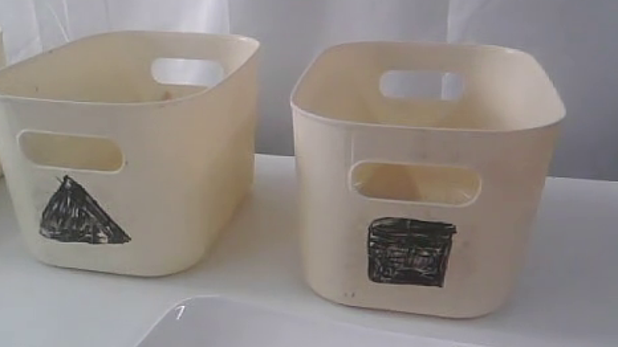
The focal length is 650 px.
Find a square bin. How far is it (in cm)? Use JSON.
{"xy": [421, 190], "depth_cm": 46.6}
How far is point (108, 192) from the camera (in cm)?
47.6
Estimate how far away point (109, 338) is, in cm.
44.5
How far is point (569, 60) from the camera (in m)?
0.686
